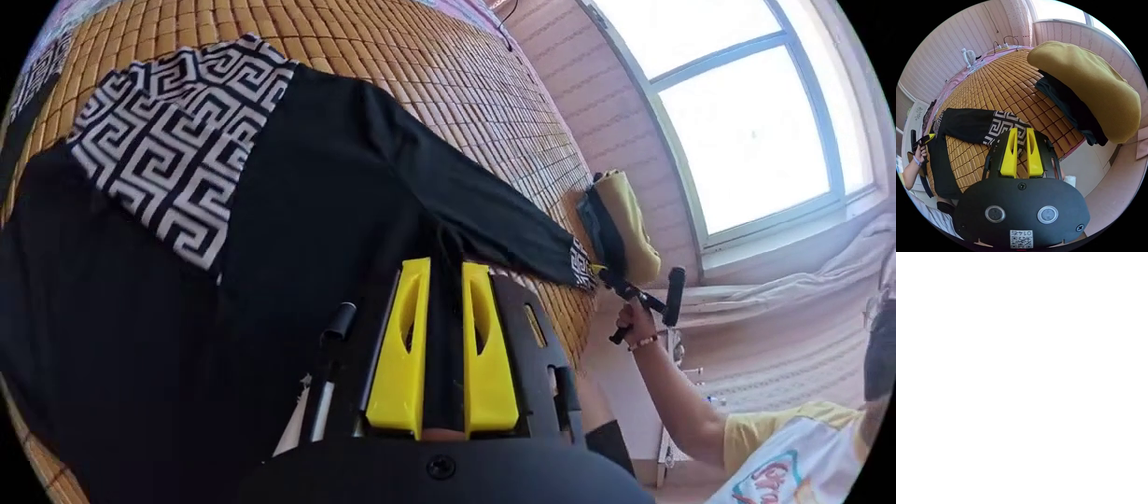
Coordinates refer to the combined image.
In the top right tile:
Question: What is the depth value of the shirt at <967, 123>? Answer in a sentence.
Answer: The distance from the camera to the shirt at <967, 123> is 21.5 centimeters.

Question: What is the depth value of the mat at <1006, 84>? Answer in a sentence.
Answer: The distance from the camera to the mat at <1006, 84> is 24.4 centimeters.

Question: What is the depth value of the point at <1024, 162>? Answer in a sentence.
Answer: The distance from the camera to the point at <1024, 162> is 14.7 centimeters.

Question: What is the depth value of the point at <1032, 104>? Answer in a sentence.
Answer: The distance from the camera to the point at <1032, 104> is 19.0 centimeters.

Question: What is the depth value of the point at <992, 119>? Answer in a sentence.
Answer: The distance from the camera to the point at <992, 119> is 19.6 centimeters.

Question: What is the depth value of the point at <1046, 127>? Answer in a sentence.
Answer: The distance from the camera to the point at <1046, 127> is 16.2 centimeters.

